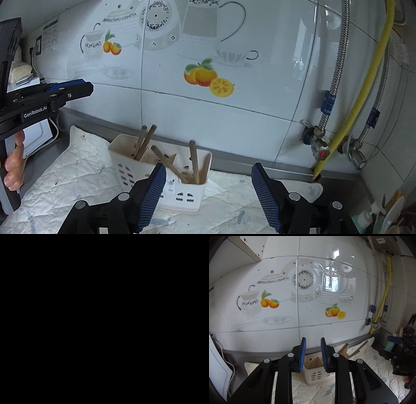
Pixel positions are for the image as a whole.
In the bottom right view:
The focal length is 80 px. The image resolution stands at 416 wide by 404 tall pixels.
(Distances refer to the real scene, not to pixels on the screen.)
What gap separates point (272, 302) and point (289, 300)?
5.5 centimetres

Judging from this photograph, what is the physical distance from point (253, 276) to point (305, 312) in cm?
22.7

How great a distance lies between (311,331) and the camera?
0.306m

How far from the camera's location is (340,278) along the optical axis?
0.260 metres

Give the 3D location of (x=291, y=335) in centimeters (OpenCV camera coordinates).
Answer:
(-8.0, 5.9, 28.8)

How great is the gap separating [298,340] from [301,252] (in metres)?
0.324

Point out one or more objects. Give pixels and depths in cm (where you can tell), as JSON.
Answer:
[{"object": "white slotted utensil holder", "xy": [316, 372], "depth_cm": 21.8}, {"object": "tiled wall", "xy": [325, 329], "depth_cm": 32.0}, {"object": "quilted white mat", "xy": [370, 365]}]

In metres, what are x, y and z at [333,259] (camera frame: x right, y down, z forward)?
(0.077, -0.224, 0.226)

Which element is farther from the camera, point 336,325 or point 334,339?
point 334,339

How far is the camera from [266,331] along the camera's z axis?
0.253 metres

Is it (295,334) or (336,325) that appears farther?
(336,325)

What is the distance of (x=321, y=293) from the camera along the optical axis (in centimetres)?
26.2

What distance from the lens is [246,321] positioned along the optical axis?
0.709 ft

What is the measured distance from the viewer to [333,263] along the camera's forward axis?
232mm

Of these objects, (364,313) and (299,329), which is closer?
(299,329)

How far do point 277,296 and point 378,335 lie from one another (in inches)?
27.25

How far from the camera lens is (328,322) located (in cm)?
31.4

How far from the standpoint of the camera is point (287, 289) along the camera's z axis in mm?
228
